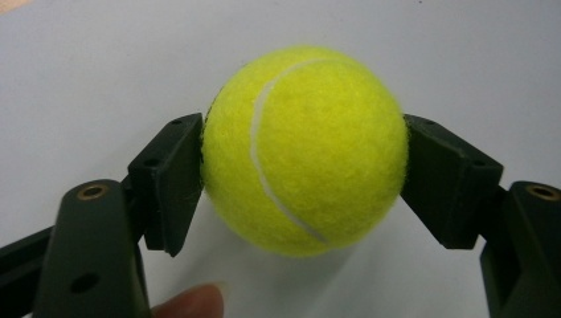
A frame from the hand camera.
Compute the depth of the surface at x=537, y=125 in camera coordinates. (Unit: meters)
0.177
Along the viewing direction, how far away is the surface at x=383, y=162, in meters?
0.085
Depth to the surface at x=380, y=77, please. (Unit: meters)
0.176
depth of the surface at x=437, y=211
(Unit: meters)
0.087
Note to self: check how much farther the surface at x=392, y=290 is from the camera than the surface at x=196, y=121. (Unit: meters)
0.030
The surface at x=204, y=54 is less than 0.08 meters from camera, true? Reply YES or NO.
NO
Between the surface at x=196, y=121 and the surface at x=537, y=125, what's the distance, in meters?
0.205
how far is the surface at x=383, y=162 from the surface at x=392, y=290 in real life
(Unit: meters)
0.078
